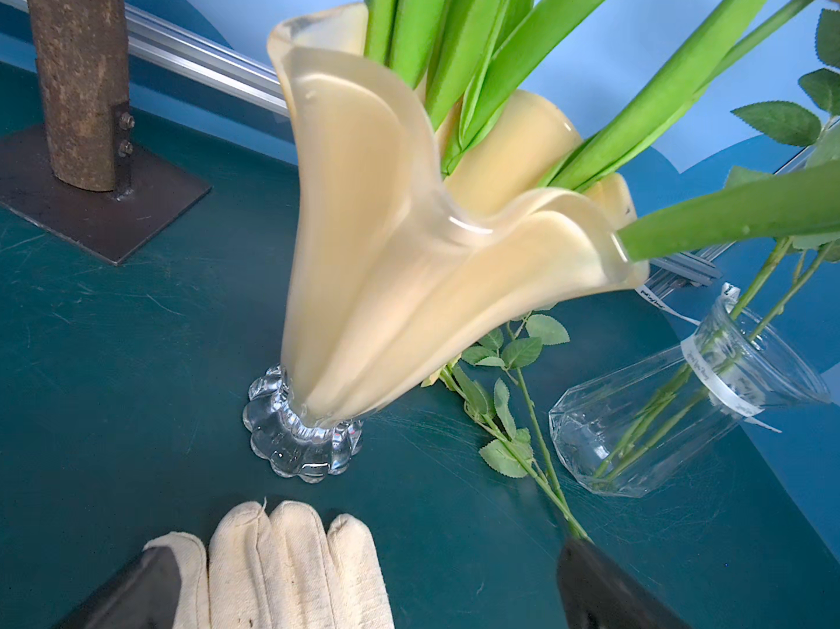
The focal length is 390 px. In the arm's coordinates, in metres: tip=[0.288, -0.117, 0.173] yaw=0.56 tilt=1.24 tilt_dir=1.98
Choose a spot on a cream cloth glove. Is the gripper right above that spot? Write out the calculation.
Cream cloth glove: at (297, 585)
Spot straight below the gripper: (245, 624)
Error right in the picture ~ 0.025 m
Error up in the picture ~ 0.020 m
Picture right, in the arm's axes = (cos(yaw), sin(yaw)) = (cos(0.56), sin(0.56)) = (0.847, 0.531)
Picture up, in the arm's axes = (-sin(yaw), cos(yaw)) = (-0.531, 0.847)
Move = error right * picture right + error up * picture up = 0.025 * (0.847, 0.531) + 0.020 * (-0.531, 0.847) = (0.011, 0.030) m
Target = tip + move = (0.288, -0.117) + (0.011, 0.030) = (0.299, -0.087) m
Length of the move = sqrt(0.011**2 + 0.030**2) = 0.032 m
Lined up (within 0.02 m)? 0.032 >= 0.02, so no
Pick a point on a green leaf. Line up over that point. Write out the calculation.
Green leaf: at (783, 121)
Spot straight below the gripper: (245, 624)
Error right in the picture ~ 0.262 m
Error up in the picture ~ 0.252 m
Picture right, in the arm's axes = (cos(yaw), sin(yaw)) = (cos(0.56), sin(0.56)) = (0.847, 0.531)
Picture up, in the arm's axes = (-sin(yaw), cos(yaw)) = (-0.531, 0.847)
Move = error right * picture right + error up * picture up = 0.262 * (0.847, 0.531) + 0.252 * (-0.531, 0.847) = (0.088, 0.353) m
Target = tip + move = (0.288, -0.117) + (0.088, 0.353) = (0.376, 0.236) m
Length of the move = sqrt(0.088**2 + 0.353**2) = 0.364 m
Lined up already (within 0.02 m)? 0.364 >= 0.02, so no
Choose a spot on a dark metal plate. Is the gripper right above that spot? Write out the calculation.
Dark metal plate: at (106, 223)
Spot straight below the gripper: (245, 624)
Error right in the picture ~ -0.158 m
Error up in the picture ~ 0.235 m
Picture right, in the arm's axes = (cos(yaw), sin(yaw)) = (cos(0.56), sin(0.56)) = (0.847, 0.531)
Picture up, in the arm's axes = (-sin(yaw), cos(yaw)) = (-0.531, 0.847)
Move = error right * picture right + error up * picture up = -0.158 * (0.847, 0.531) + 0.235 * (-0.531, 0.847) = (-0.259, 0.115) m
Target = tip + move = (0.288, -0.117) + (-0.259, 0.115) = (0.029, -0.002) m
Length of the move = sqrt((-0.259)**2 + 0.115**2) = 0.283 m
Lined up (within 0.02 m)? 0.283 >= 0.02, so no
